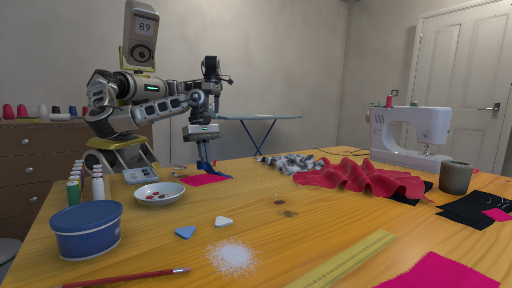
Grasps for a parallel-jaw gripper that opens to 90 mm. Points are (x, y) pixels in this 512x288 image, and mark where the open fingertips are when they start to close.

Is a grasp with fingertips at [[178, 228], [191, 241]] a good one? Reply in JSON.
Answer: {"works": true}

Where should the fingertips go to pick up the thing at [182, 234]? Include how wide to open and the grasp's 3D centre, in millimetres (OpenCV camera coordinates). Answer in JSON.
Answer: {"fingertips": [[169, 235], [202, 231]], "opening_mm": 59, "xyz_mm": [-132, 168, 431]}

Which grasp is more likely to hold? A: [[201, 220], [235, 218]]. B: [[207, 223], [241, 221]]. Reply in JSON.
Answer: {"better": "B", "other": "slips"}

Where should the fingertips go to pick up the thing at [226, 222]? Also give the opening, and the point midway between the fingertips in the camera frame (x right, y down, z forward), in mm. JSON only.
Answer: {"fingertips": [[209, 223], [239, 222]], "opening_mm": 60, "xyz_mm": [-65, 163, 472]}

